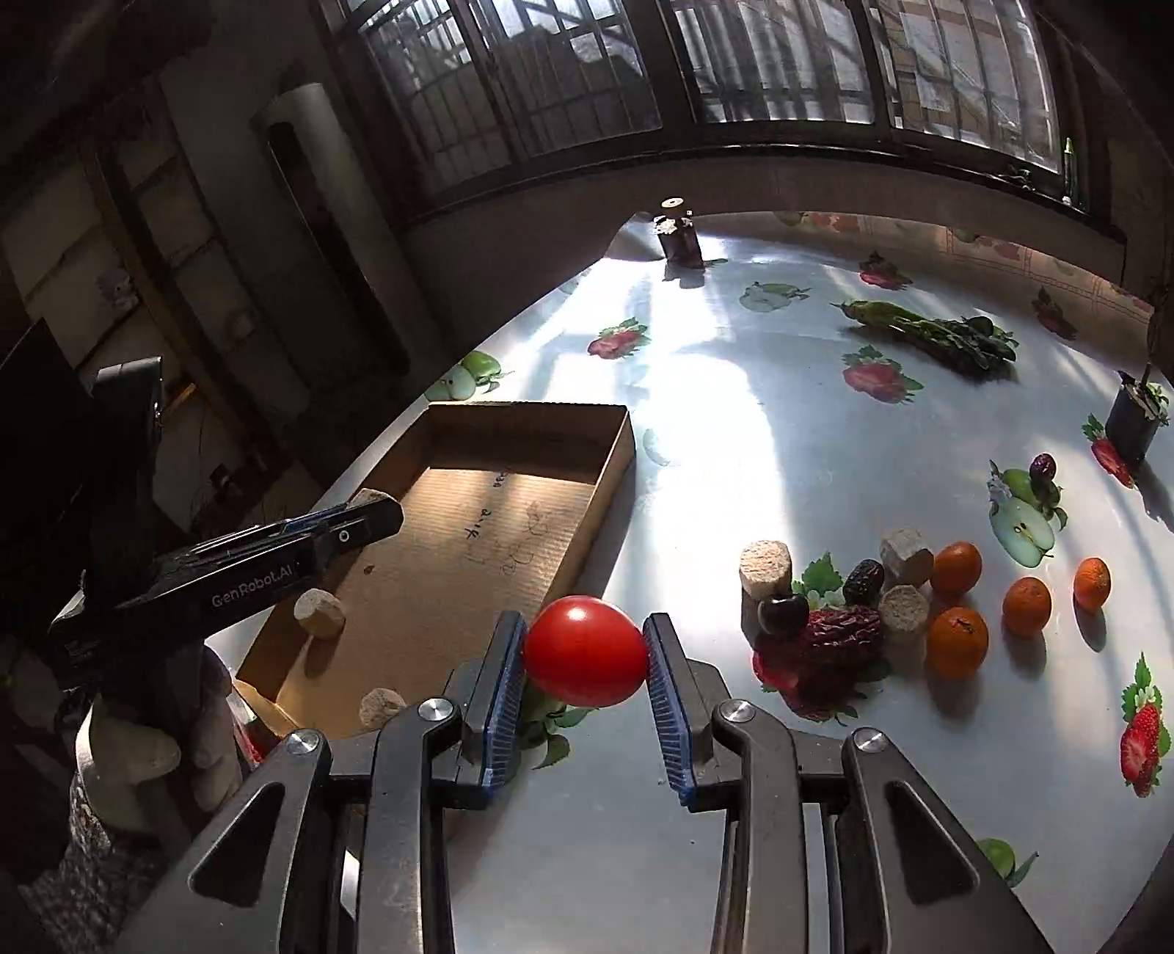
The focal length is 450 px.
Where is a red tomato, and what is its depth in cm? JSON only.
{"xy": [585, 650], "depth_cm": 10.3}
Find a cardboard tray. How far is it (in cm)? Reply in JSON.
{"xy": [610, 470], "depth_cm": 28.7}
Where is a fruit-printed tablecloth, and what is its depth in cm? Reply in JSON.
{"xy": [771, 456], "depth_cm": 29.3}
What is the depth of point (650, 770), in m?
0.186
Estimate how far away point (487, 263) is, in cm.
164.4
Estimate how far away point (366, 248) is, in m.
1.495
